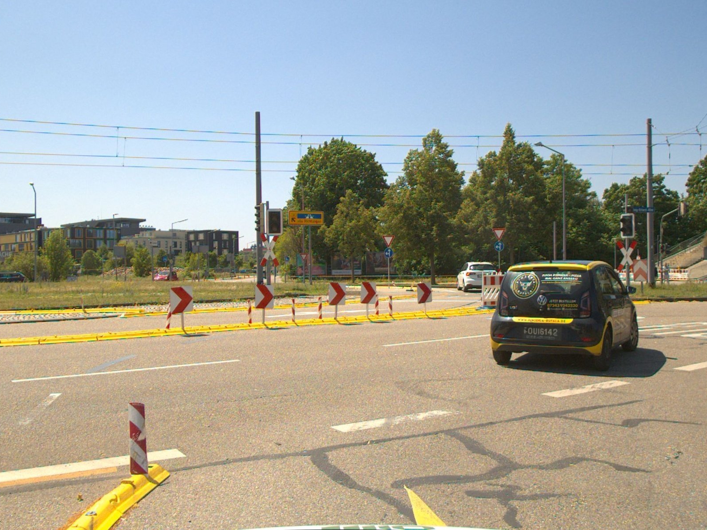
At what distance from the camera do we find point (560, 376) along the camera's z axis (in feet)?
31.0

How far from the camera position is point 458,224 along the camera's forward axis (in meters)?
61.3

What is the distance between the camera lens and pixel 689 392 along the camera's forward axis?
8.40 m

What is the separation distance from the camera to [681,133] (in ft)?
107

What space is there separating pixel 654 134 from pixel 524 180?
79.4 ft

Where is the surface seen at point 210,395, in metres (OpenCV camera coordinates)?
(-1.63, 1.42, 8.12)

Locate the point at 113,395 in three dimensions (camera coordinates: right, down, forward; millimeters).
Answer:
(-2739, 1421, 8093)

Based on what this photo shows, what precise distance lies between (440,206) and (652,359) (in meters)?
51.3

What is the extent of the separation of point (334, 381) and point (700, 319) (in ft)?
42.4

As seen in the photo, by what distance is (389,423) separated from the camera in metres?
6.84

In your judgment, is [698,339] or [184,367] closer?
[184,367]

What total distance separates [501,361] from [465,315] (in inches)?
371

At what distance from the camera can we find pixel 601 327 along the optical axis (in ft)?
30.1

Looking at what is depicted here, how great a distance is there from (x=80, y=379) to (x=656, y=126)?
3562cm

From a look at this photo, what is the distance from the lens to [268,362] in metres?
10.6

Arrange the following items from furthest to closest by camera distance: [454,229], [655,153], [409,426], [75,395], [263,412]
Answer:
[454,229]
[655,153]
[75,395]
[263,412]
[409,426]

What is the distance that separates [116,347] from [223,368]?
321 cm

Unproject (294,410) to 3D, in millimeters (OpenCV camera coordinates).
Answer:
(-612, 1433, 7338)

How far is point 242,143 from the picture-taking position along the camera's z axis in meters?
33.6

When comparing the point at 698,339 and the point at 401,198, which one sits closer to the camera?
the point at 698,339

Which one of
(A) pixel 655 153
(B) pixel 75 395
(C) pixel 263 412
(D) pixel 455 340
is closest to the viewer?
(C) pixel 263 412

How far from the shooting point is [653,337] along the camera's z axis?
14.1 metres

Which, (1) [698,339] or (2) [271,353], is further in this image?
(1) [698,339]
